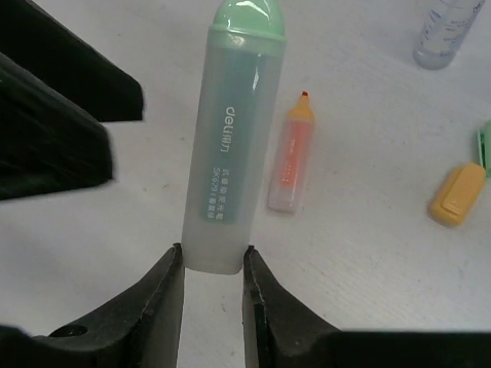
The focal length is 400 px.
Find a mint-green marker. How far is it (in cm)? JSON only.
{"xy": [246, 46], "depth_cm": 11.5}
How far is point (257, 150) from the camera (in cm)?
12.7
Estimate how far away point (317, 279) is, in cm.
29.8
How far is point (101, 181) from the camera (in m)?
0.088
